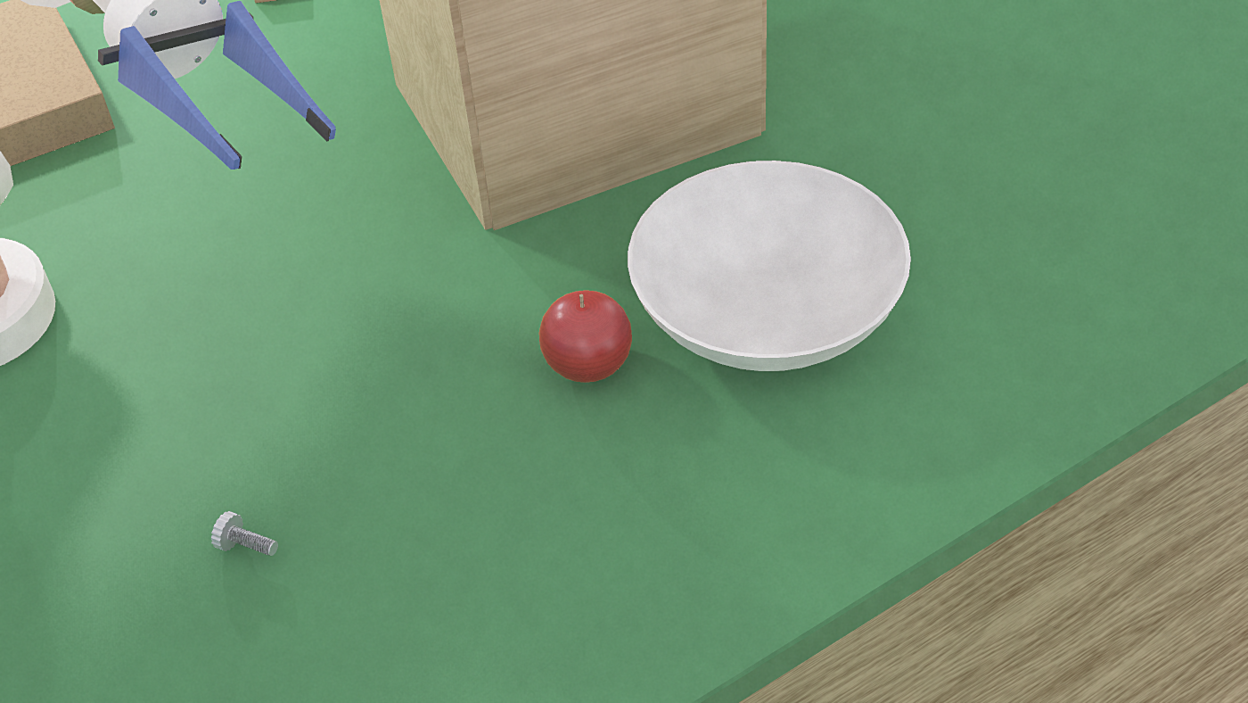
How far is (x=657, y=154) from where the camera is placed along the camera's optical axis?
1.248 metres

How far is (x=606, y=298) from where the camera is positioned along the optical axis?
1101 mm

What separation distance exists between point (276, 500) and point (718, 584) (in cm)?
28.9

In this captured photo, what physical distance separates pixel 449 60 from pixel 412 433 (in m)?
0.255

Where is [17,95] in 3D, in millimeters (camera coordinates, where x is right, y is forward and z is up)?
(-474, 1308, 200)

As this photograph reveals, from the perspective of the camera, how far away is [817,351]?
3.461 ft

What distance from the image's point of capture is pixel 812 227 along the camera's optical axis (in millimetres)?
1182

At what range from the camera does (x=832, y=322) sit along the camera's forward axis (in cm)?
113.9

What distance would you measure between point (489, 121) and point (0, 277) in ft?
1.163

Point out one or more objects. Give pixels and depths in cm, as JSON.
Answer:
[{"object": "bolt", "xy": [235, 533], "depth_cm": 103.2}]

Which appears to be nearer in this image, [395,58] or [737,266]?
[737,266]

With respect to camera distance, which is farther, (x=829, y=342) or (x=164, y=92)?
(x=829, y=342)

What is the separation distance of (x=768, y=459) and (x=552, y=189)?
284 millimetres

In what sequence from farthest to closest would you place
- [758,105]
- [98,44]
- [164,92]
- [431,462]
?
1. [98,44]
2. [758,105]
3. [431,462]
4. [164,92]

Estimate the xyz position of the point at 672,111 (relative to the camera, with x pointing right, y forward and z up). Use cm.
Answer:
(3.6, 122.5, 17.6)

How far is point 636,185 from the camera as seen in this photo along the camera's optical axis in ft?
4.108

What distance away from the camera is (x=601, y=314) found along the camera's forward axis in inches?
42.80

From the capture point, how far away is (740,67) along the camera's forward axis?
122.5 centimetres
